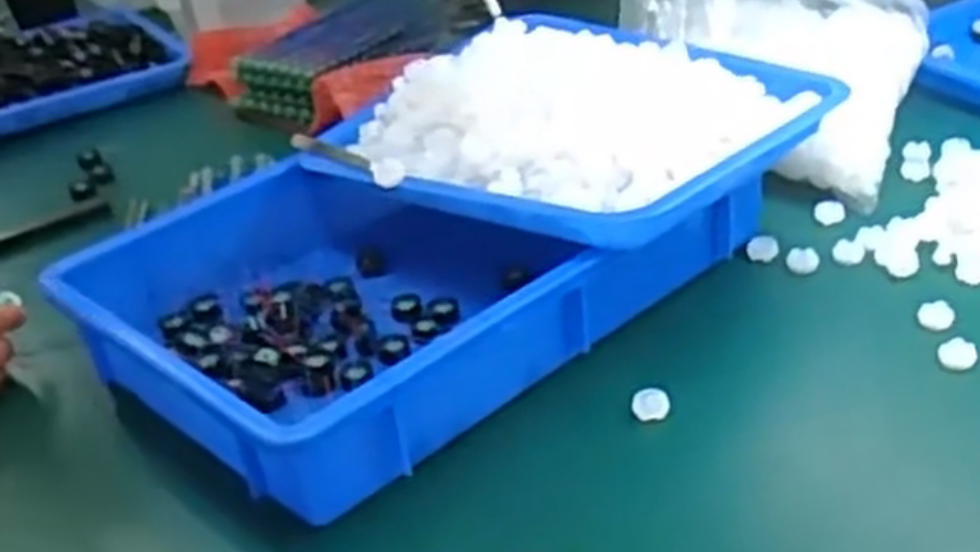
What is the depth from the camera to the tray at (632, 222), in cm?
80.6
